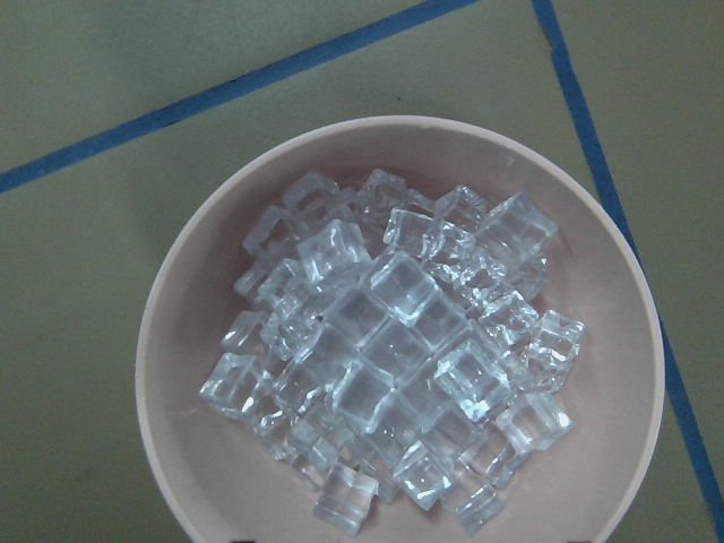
the surface at [613, 110] z distance from camera - 29 cm
the surface at [212, 365] camera depth - 25 cm
measured distance the surface at [471, 114] to the surface at [537, 226] - 9 cm
